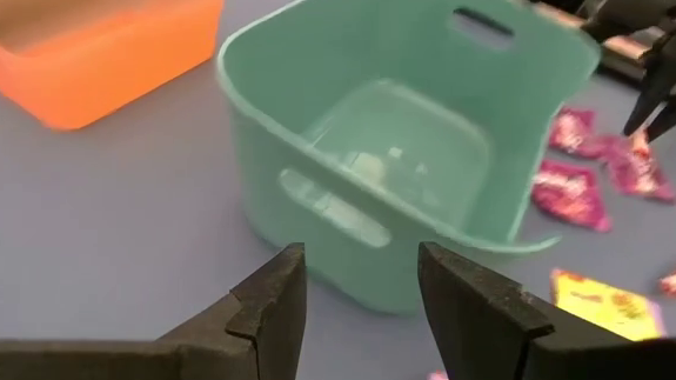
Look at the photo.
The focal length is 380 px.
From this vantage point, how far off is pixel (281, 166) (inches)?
7.0
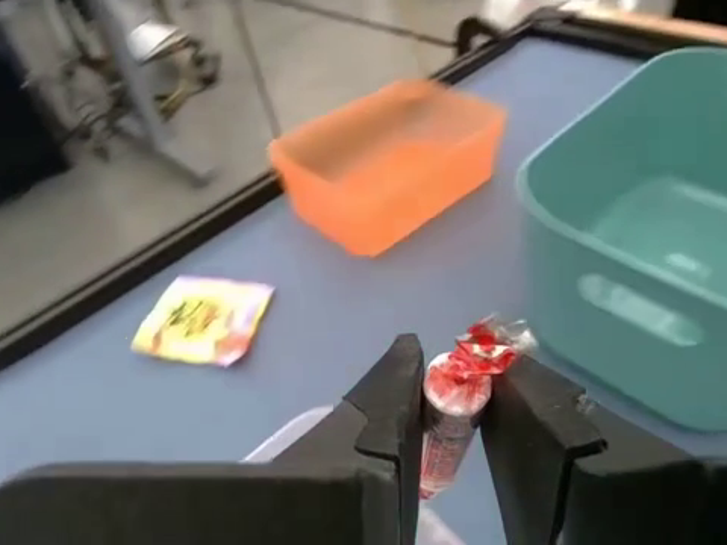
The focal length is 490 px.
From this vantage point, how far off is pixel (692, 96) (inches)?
15.1
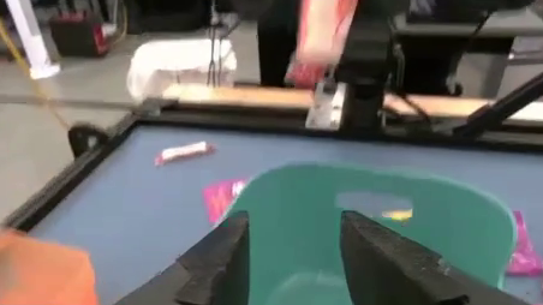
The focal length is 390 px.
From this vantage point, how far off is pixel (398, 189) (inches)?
11.9
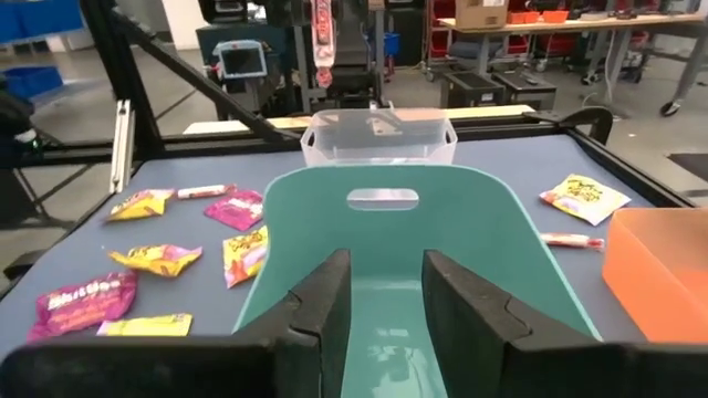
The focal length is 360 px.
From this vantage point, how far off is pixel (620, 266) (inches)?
12.1
